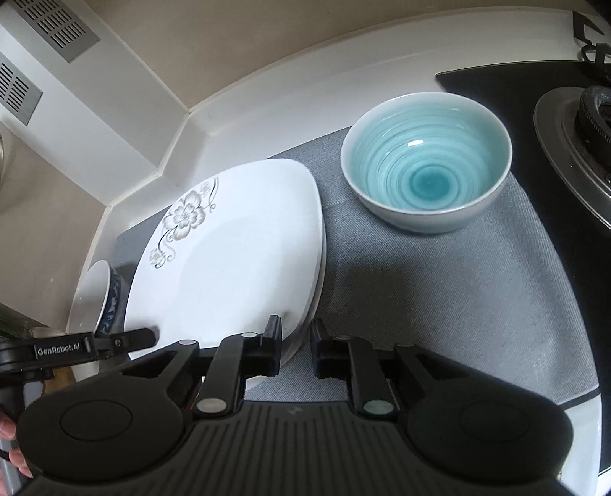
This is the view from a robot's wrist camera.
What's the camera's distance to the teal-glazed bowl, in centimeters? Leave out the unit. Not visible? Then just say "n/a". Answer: 20.2
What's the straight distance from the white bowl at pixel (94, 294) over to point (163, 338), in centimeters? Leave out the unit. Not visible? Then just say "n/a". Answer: 13.0
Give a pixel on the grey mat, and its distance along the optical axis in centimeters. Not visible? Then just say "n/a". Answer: (439, 298), 16.3 centimeters
